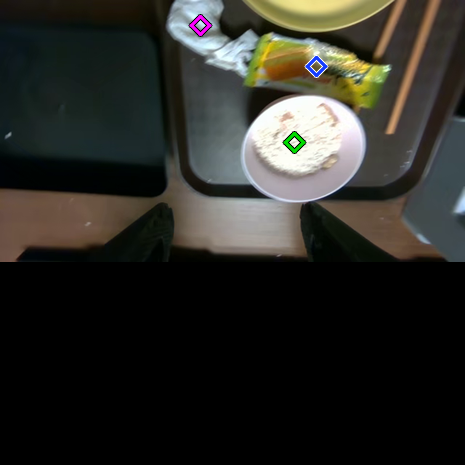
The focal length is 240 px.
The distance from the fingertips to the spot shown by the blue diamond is 0.19 metres.
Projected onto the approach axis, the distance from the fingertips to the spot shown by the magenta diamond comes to 0.16 metres.
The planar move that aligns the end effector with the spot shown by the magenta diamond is 0.03 metres to the left and 0.06 metres up.
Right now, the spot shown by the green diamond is 0.19 metres from the gripper tips.
